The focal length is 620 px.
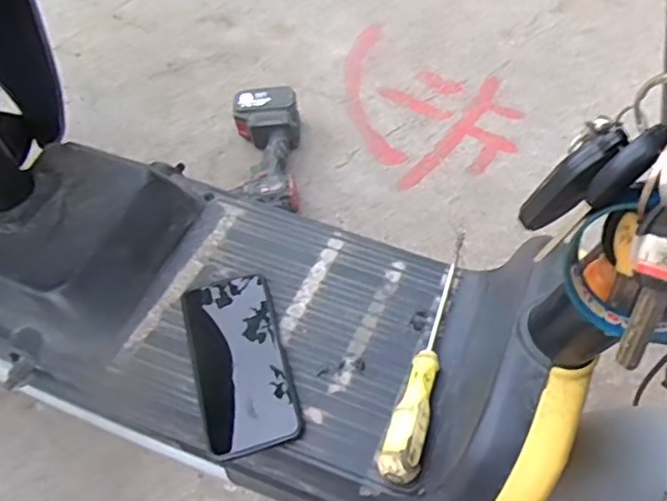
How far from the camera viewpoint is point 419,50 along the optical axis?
128.1 cm

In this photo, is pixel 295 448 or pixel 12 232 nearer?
pixel 295 448

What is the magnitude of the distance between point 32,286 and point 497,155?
808 mm

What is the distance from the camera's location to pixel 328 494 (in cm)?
52.2

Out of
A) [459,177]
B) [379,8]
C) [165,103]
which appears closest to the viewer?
[459,177]

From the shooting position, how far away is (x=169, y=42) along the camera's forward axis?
53.60 inches

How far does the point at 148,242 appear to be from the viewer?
602 mm

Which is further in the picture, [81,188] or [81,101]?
[81,101]

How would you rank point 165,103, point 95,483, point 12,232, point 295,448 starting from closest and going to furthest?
point 295,448, point 12,232, point 95,483, point 165,103

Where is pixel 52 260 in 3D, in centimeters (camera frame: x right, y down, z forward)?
(-24.3, 0.9, 56.6)

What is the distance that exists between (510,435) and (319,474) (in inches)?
7.31

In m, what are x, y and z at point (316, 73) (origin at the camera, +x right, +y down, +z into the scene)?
(-0.032, -0.350, 1.254)

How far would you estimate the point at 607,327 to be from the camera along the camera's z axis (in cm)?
22.4

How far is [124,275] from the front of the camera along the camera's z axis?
580 millimetres

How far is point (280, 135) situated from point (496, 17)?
57.1 centimetres

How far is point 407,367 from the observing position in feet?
1.785

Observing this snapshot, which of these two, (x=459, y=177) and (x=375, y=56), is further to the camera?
(x=375, y=56)

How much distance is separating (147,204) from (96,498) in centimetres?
42.7

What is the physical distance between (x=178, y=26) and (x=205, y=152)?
397mm

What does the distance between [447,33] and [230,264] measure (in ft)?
2.973

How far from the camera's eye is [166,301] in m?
0.597

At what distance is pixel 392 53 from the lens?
1279mm

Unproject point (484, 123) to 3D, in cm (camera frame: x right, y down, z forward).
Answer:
(28.5, -23.8, 115.7)
